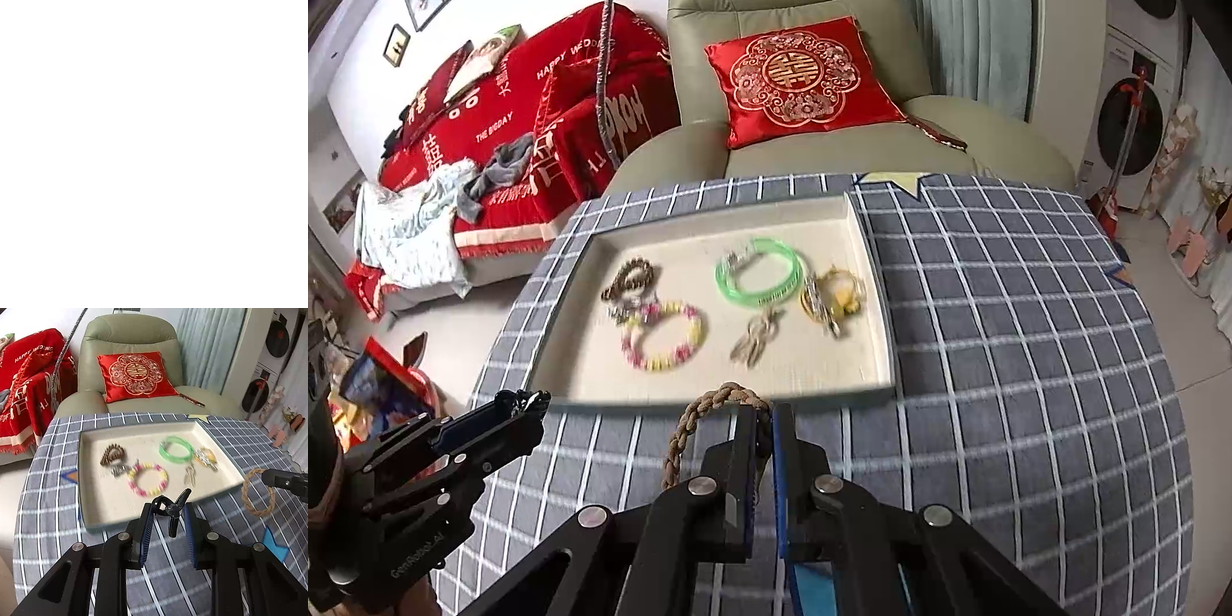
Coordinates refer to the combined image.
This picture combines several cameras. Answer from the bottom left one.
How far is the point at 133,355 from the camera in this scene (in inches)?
30.52

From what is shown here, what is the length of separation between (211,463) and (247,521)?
14.7 centimetres

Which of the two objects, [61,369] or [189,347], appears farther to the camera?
[189,347]

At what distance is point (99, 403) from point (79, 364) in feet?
1.591

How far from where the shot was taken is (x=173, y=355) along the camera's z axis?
0.948 metres

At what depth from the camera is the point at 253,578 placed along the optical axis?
0.043 metres

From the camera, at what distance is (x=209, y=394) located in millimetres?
860

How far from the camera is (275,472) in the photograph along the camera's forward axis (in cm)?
13.4

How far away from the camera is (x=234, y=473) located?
0.284 metres

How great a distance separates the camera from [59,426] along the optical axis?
35.9cm

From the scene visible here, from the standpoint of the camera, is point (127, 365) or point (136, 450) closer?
point (136, 450)

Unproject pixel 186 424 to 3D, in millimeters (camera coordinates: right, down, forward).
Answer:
(82, -98, 381)

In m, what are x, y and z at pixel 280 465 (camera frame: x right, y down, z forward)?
(0.406, 0.006, 0.366)

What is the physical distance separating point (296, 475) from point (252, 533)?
15.7 centimetres

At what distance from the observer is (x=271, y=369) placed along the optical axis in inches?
45.92

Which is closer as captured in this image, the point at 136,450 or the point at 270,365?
the point at 136,450

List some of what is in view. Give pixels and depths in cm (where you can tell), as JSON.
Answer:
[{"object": "black hair clip", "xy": [172, 511], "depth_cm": 11.5}, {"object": "pink-and-yellow bead bracelet", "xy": [148, 479]}, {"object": "tray", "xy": [88, 477], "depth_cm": 25.5}, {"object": "checked tabletop", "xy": [51, 497], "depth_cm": 21.9}, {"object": "braided rope bracelet", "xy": [257, 493]}]

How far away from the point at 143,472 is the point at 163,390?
2.250 feet
